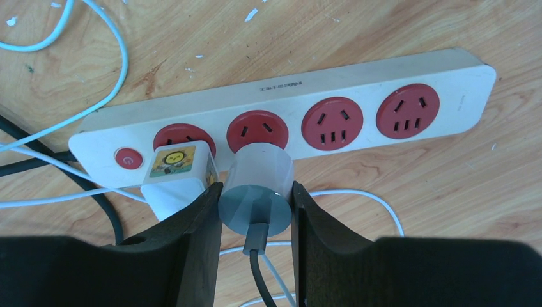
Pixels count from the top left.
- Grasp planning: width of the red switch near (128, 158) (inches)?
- 0.6 inches
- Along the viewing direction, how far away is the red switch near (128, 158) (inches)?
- 6.5 inches
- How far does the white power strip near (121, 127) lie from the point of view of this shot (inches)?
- 6.1 inches
